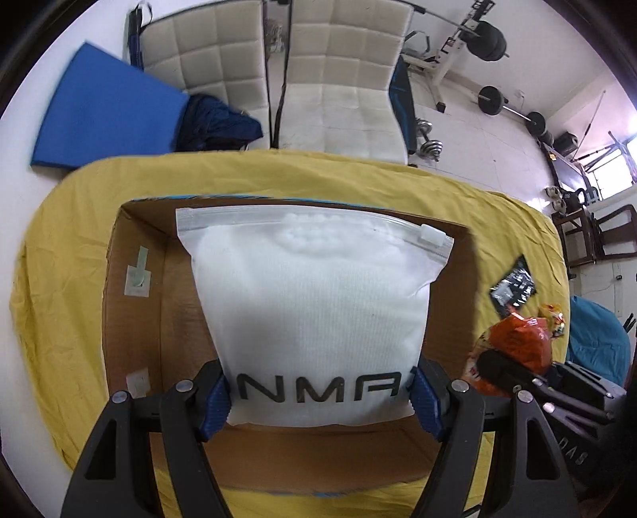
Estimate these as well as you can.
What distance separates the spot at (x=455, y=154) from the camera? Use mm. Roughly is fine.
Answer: 1279 mm
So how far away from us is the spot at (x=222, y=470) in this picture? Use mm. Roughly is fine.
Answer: 162 mm
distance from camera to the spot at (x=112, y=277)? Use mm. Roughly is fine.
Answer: 166 mm
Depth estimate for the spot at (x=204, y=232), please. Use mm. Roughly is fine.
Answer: 88 mm
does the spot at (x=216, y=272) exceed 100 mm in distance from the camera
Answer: No
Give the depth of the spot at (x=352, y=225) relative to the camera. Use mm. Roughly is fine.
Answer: 92 mm
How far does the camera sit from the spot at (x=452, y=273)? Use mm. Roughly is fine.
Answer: 225 mm
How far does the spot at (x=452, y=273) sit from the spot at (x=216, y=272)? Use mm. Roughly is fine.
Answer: 225 mm
